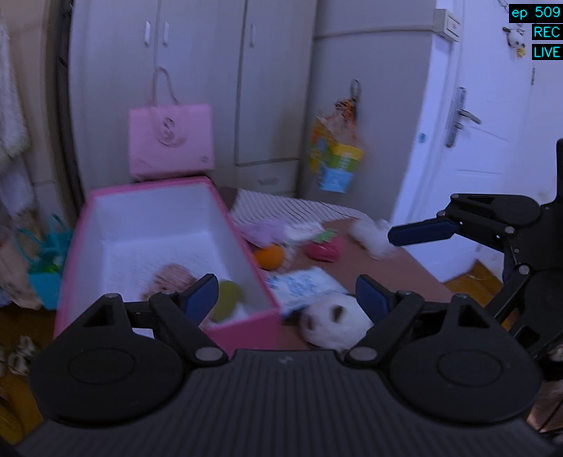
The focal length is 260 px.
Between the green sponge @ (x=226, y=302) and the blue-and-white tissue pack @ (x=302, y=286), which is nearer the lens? the green sponge
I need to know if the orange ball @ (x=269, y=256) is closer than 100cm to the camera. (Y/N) Y
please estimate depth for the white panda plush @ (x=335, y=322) 27.3cm
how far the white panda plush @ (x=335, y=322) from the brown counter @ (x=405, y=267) 25.4cm
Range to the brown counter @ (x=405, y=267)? 45.7cm
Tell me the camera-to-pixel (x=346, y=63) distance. 92.9cm
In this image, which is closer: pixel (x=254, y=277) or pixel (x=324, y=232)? pixel (x=254, y=277)
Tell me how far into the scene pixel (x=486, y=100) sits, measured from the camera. 71.9cm
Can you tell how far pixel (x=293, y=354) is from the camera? 6.0cm
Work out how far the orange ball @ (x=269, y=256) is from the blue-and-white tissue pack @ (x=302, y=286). 7.2cm
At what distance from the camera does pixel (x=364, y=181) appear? 95.1cm
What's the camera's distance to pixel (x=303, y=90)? 115.2cm
